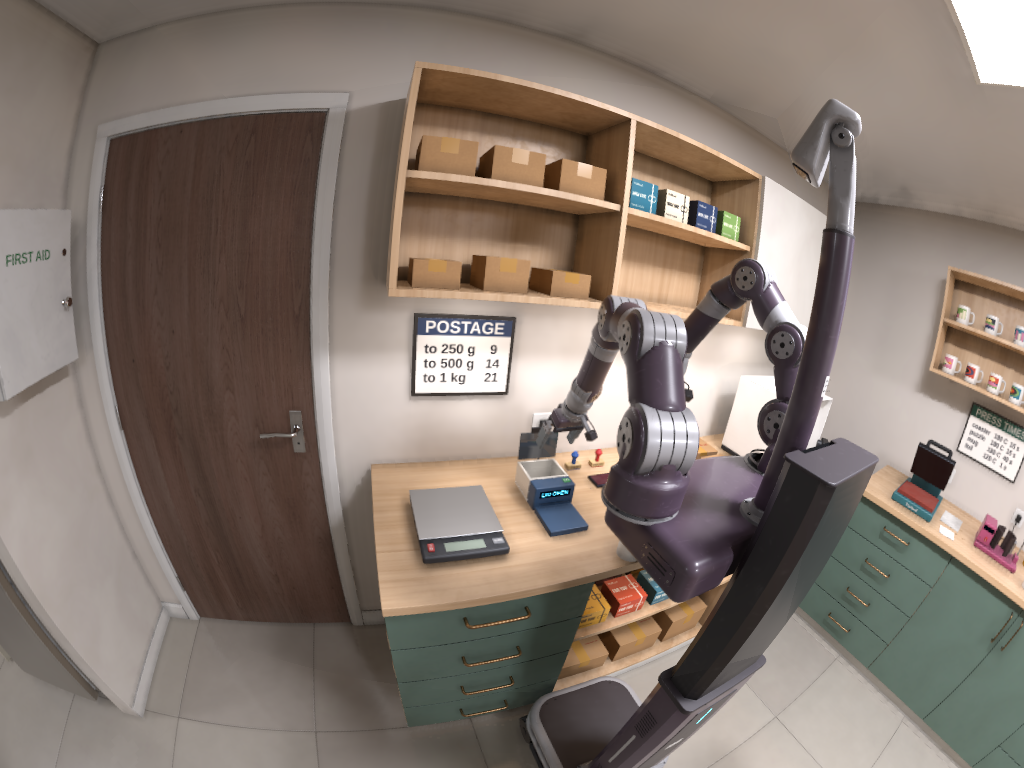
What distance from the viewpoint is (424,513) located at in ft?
3.25

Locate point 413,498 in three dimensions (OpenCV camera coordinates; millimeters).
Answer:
(-277, 322, 1048)

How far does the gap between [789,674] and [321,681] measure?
2150 millimetres

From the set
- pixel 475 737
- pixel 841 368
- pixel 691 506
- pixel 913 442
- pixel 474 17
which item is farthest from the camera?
pixel 841 368

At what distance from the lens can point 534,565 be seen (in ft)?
2.95

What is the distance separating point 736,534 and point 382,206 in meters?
1.14

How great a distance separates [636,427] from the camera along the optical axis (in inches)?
20.20

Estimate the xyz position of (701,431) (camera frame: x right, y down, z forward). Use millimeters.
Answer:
(925, 232, 1755)

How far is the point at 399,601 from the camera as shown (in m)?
0.73

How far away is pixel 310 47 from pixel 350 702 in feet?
7.41

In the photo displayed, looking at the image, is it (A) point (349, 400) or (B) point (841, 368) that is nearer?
(A) point (349, 400)

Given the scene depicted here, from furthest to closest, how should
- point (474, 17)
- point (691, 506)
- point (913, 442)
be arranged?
point (913, 442)
point (474, 17)
point (691, 506)

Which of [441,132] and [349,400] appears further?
[349,400]

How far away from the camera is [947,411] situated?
3.852 ft

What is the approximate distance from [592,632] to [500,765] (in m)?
0.64

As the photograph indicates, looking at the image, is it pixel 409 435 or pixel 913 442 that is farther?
pixel 913 442

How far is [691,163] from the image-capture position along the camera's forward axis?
1.15 m

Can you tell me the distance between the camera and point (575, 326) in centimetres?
133.4

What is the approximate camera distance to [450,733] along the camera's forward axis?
1.04 metres

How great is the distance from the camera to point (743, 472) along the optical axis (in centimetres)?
68.1

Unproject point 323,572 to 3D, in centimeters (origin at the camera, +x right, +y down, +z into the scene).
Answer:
(-76.2, 76.2, 133.6)

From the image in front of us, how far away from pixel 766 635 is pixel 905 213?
8.188ft

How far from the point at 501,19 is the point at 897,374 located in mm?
2615
